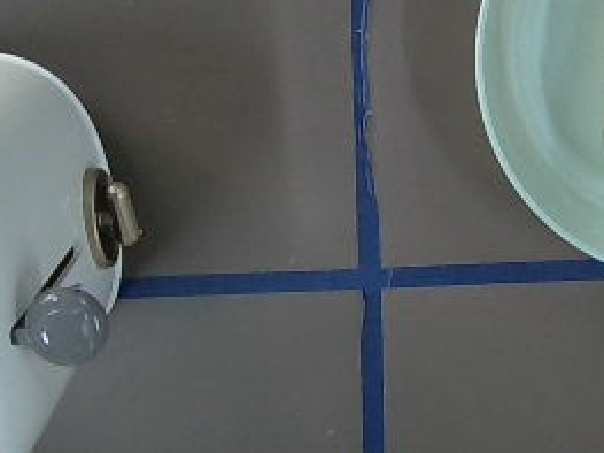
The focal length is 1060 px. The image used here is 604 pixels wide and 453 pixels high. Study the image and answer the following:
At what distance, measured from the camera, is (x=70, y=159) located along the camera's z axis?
0.40 m

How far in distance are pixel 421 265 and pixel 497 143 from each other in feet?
0.24

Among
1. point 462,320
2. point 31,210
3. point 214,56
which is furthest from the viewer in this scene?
point 462,320

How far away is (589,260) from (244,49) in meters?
0.18

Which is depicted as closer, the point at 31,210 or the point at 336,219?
the point at 31,210

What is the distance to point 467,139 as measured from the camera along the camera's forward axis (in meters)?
0.45

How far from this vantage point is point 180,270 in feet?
1.55

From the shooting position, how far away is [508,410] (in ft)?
1.61

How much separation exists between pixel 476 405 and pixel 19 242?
0.781 feet

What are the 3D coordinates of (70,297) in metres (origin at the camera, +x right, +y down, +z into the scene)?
(-0.068, 0.021, 0.320)

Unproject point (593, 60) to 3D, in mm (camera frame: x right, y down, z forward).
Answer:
(120, -68, 428)

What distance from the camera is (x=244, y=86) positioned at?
442 mm

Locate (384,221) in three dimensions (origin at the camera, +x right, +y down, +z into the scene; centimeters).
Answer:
(3.6, -0.2, 46.0)

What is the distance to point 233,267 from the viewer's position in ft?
1.54

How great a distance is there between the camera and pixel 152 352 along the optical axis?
1.591ft

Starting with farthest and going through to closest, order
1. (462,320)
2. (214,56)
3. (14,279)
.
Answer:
1. (462,320)
2. (214,56)
3. (14,279)

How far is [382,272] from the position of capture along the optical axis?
0.47 meters

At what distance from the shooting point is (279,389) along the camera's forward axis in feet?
1.61

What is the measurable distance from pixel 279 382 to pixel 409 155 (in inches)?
4.78

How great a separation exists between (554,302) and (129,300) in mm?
188

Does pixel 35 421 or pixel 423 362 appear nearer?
pixel 35 421
